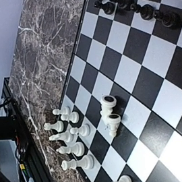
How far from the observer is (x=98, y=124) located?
0.281m

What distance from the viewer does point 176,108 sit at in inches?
7.54

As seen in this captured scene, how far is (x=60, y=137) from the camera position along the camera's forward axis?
0.322m

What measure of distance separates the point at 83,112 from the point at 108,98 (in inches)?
2.64

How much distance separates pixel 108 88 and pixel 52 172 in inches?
9.14

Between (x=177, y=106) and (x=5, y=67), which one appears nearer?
(x=177, y=106)

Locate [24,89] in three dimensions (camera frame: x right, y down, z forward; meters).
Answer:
(-0.165, -0.003, 0.560)

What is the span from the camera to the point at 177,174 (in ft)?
0.601

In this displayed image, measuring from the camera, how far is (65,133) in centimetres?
32.8

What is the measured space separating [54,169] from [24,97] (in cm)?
22.3

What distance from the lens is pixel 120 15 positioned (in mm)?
252

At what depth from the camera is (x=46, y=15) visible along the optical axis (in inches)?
18.11

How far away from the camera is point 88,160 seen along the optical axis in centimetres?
28.3

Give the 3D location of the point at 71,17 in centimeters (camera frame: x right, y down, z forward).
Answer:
(-2.8, -12.2, 37.4)

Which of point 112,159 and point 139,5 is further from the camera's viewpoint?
point 112,159

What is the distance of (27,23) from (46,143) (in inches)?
12.01

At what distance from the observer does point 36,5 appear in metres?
0.510

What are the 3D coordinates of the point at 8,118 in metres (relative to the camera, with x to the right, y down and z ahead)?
(-0.210, 0.070, 0.566)

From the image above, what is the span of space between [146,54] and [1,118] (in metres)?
0.447

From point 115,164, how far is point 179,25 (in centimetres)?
15.7

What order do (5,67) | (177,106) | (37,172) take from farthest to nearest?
(5,67) → (37,172) → (177,106)

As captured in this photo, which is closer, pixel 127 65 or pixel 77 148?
pixel 127 65

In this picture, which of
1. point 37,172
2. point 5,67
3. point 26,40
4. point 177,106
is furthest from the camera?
point 5,67
